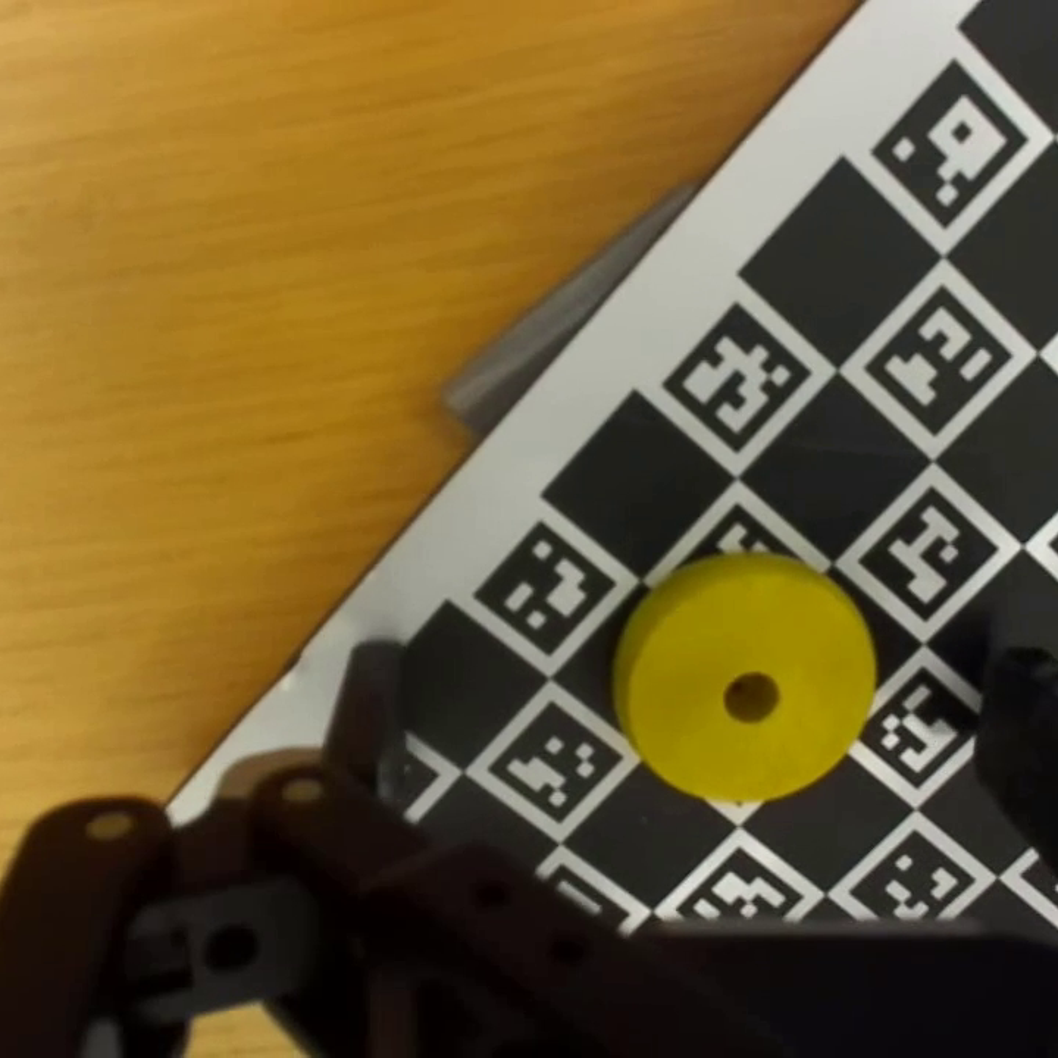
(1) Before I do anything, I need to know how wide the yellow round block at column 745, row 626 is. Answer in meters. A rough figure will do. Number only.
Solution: 0.04
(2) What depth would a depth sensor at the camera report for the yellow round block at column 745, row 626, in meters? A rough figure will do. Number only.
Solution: 0.15
